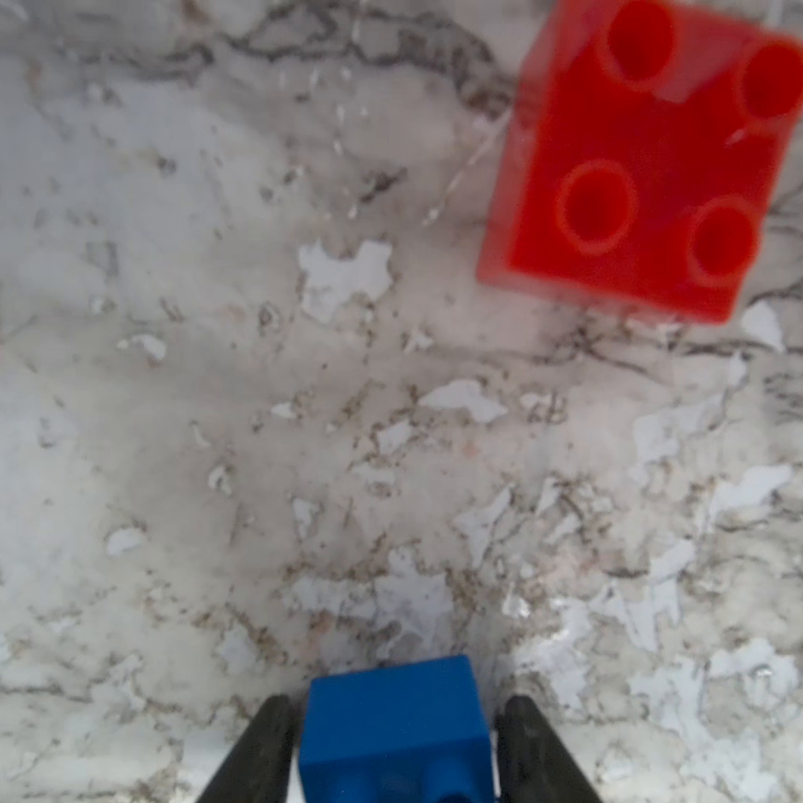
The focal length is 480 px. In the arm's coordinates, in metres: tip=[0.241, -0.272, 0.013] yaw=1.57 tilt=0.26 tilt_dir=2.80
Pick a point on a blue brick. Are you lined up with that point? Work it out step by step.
Blue brick: pixel (394, 753)
Going straight down, the gripper lands at: (393, 714)
Error right in the picture ≈ -0.001 m
Error up in the picture ≈ 0.009 m (measured parallel to the ground, though from here the point appears below the landing spot)
Picture right, in the arm's axes = (cos(yaw), sin(yaw)) = (cos(1.57), sin(1.57)) = (0.001, 1.000)
Picture up, in the arm's axes = (-sin(yaw), cos(yaw)) = (-1.000, 0.001)
Move = error right * picture right + error up * picture up = -0.001 * (0.001, 1.000) + 0.009 * (-1.000, 0.001) = (-0.009, -0.001) m
New position = tip + move = (0.241, -0.272) + (-0.009, -0.001) = (0.232, -0.273) m
Length of the move = sqrt((-0.009)^2 + (-0.001)^2) = 0.009 m
Lined up (within 0.02 m)? 0.009 < 0.02, so yes
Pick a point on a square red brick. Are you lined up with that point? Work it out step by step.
Square red brick: pixel (644, 163)
Going straight down, the gripper lands at: (393, 714)
Error right in the picture ≈ 0.030 m
Error up in the picture ≈ 0.088 m
Picture right, in the arm's axes = (cos(yaw), sin(yaw)) = (cos(1.57), sin(1.57)) = (0.001, 1.000)
Picture up, in the arm's axes = (-sin(yaw), cos(yaw)) = (-1.000, 0.001)
Move = error right * picture right + error up * picture up = 0.030 * (0.001, 1.000) + 0.088 * (-1.000, 0.001) = (-0.088, 0.030) m
New position = tip + move = (0.241, -0.272) + (-0.088, 0.030) = (0.153, -0.242) m
Length of the move = sqrt((-0.088)^2 + 0.030^2) = 0.093 m
Lined up (within 0.02 m)? 0.093 >= 0.02, so no
